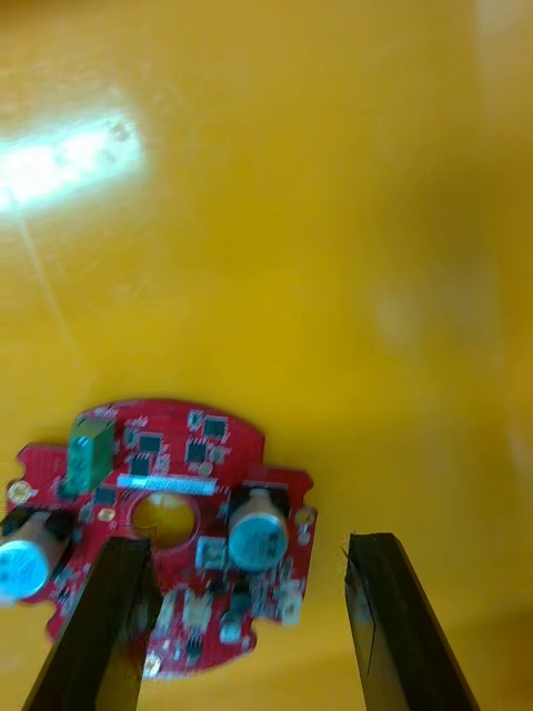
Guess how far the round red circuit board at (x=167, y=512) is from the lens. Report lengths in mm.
132 millimetres.
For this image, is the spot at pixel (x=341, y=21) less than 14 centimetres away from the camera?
Yes.
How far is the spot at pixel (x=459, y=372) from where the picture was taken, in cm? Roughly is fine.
13 centimetres.
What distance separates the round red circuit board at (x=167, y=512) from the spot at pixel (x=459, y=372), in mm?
96 millimetres.
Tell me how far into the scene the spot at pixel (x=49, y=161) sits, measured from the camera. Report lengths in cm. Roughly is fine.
10 centimetres.
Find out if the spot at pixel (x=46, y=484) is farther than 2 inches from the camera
Yes.
